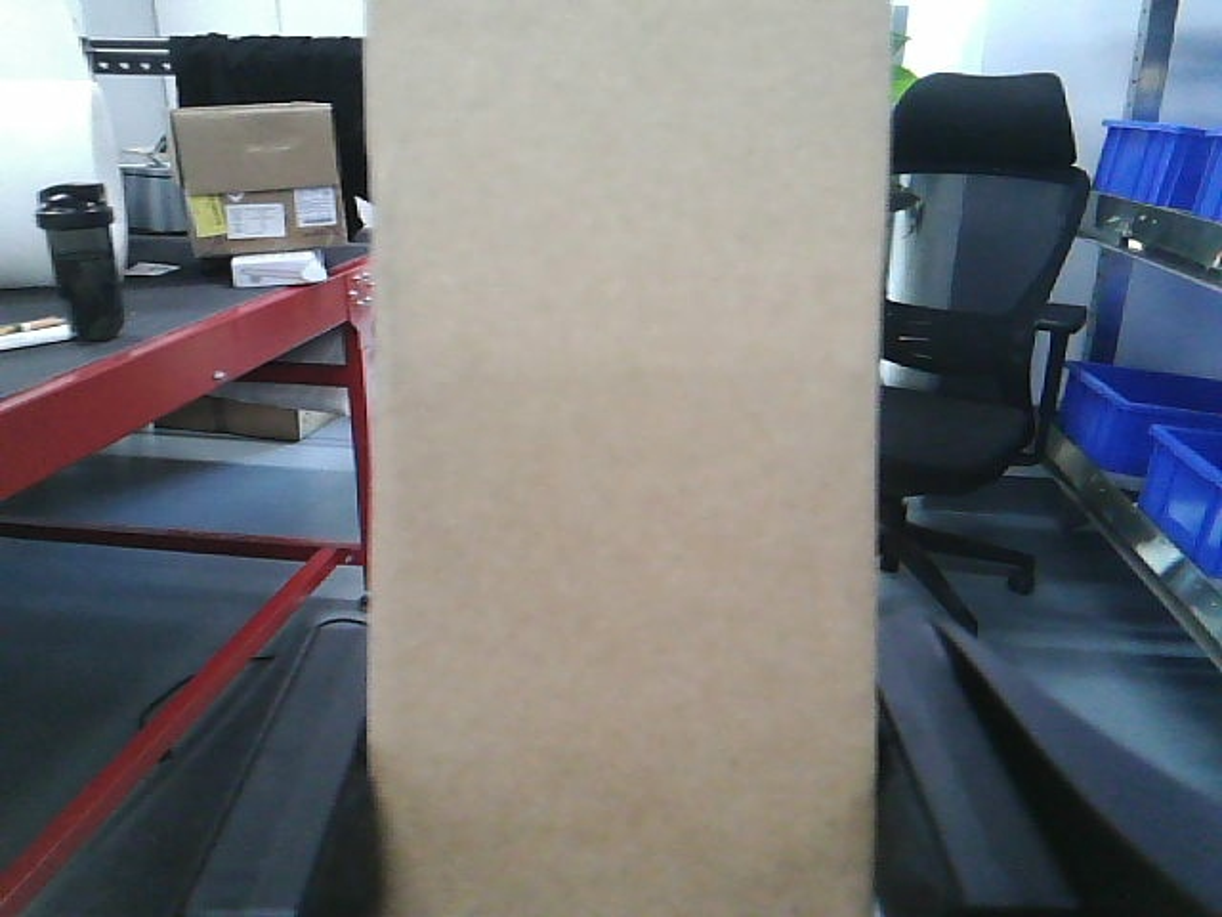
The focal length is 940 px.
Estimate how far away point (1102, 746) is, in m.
0.078
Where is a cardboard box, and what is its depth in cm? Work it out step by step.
Pixel: (621, 383)
Endpoints: (379, 458), (873, 458)
Size in the image = 873 − 379 = 494 px
Actual size ≈ 4.4 cm
Distance from the camera = focal length × actual size / size in the image = 940 × 4.4 / 494 = 8.4 cm
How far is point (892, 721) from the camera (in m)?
0.084
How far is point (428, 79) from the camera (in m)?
0.082
